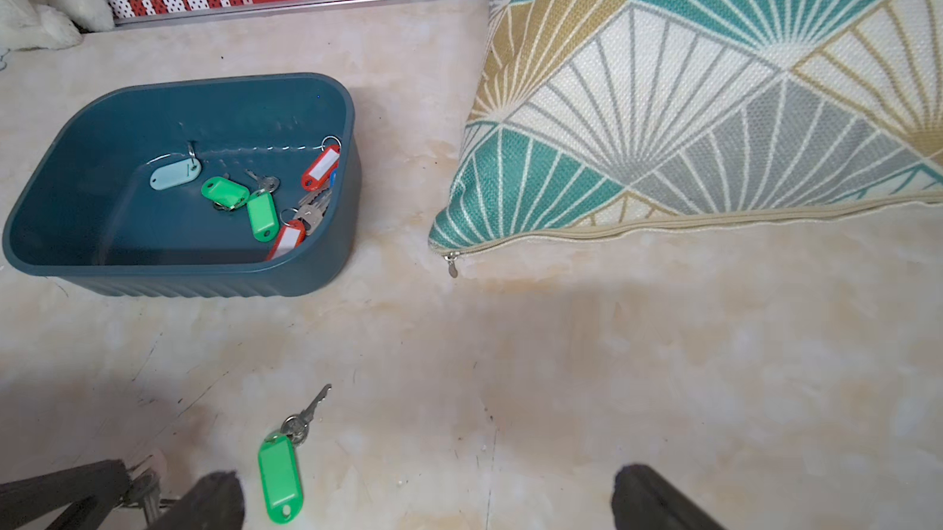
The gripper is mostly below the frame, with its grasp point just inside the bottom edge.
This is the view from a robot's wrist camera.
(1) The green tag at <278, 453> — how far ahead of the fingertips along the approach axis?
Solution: roughly 4.6 inches
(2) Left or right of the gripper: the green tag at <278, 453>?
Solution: left
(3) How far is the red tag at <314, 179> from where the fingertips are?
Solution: roughly 11.7 inches
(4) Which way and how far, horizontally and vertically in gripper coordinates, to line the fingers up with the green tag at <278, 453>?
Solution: 3.7 inches to the left and 4.8 inches down
